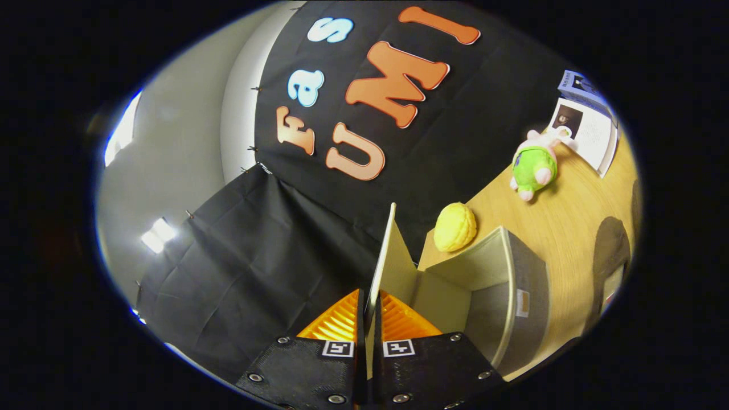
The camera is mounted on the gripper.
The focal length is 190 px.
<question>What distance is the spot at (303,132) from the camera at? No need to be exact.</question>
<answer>approx. 85 centimeters</answer>
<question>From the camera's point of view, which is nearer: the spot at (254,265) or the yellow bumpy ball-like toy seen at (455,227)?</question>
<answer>the yellow bumpy ball-like toy seen at (455,227)</answer>
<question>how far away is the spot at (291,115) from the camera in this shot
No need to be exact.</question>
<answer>approx. 80 centimeters</answer>
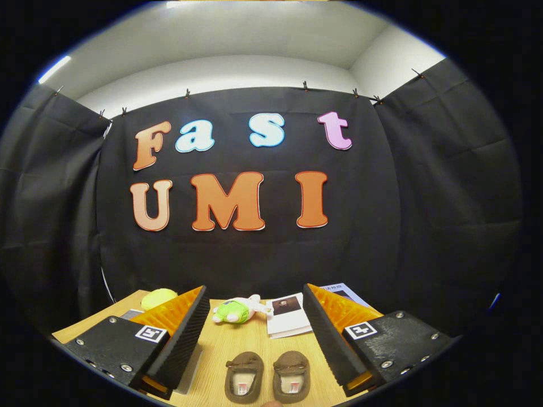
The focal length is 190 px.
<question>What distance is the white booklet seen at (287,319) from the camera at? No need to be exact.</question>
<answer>approx. 49 centimeters</answer>
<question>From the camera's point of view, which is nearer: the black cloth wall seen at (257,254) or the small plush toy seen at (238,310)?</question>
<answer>the small plush toy</answer>
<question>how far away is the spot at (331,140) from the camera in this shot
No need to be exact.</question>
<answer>approx. 91 centimeters</answer>
